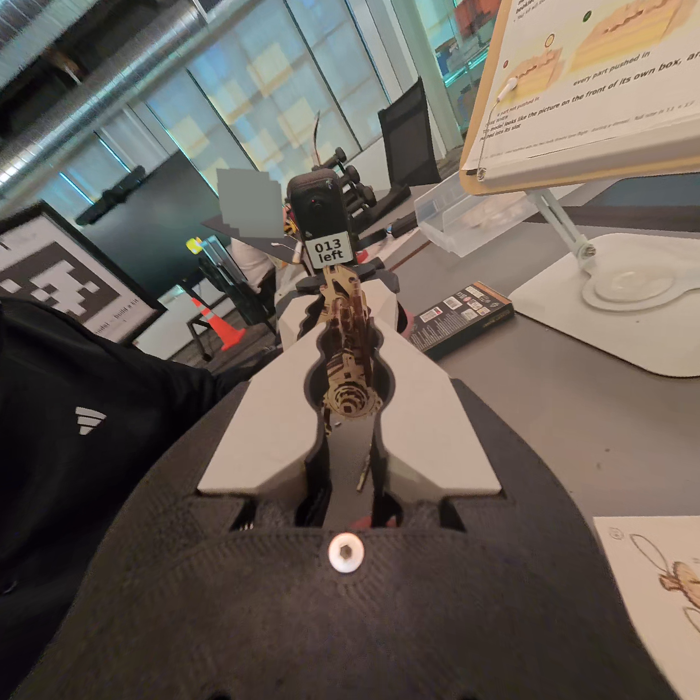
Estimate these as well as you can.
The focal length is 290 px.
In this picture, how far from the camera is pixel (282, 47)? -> Roughly 3.946 metres.
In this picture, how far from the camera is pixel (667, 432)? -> Roughly 0.218 metres.
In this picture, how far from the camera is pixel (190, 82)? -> Roughly 3.889 metres.
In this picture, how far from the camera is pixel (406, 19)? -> Roughly 3.824 metres.
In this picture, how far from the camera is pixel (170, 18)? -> Roughly 3.066 metres.
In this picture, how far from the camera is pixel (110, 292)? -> Roughly 0.685 metres.
